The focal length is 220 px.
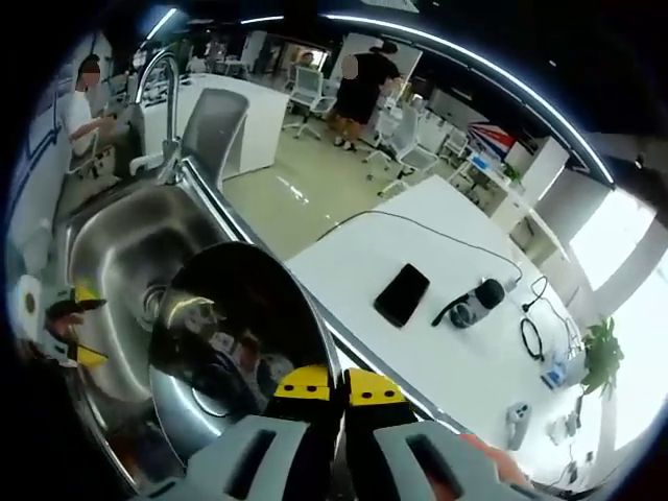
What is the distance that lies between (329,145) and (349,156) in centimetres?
33.2

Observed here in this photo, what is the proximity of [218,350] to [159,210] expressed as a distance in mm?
450

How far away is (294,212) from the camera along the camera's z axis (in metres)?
1.66

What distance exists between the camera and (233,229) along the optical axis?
0.36m

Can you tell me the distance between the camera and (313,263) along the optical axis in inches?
16.87

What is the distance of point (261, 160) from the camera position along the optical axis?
178.0 cm

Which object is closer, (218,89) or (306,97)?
(218,89)

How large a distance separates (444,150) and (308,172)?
3.48 m

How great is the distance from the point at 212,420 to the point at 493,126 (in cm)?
517.6

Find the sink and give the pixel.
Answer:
(120,245)

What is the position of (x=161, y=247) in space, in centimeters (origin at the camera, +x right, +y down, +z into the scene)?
(-44.0, -2.2, 39.8)

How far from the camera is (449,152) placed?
13.086 ft

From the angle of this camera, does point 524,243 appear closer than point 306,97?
No

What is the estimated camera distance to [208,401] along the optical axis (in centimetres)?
14.4

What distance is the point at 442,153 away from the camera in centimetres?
408.0

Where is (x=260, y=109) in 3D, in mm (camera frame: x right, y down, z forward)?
(-646, -1149, 1343)

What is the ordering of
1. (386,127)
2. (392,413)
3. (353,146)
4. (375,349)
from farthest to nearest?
(353,146), (386,127), (375,349), (392,413)

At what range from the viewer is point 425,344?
1.285 feet
